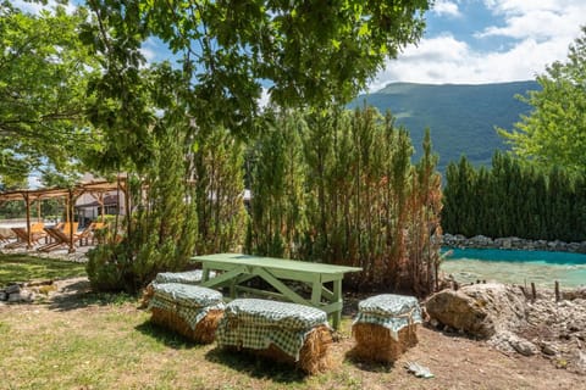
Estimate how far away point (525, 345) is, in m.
4.609
